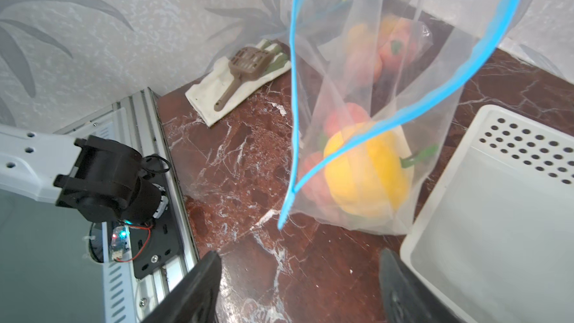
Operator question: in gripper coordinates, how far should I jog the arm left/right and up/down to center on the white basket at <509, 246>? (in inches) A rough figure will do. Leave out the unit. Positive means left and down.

-11, 6

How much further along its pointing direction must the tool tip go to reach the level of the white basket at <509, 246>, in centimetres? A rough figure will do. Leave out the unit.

14

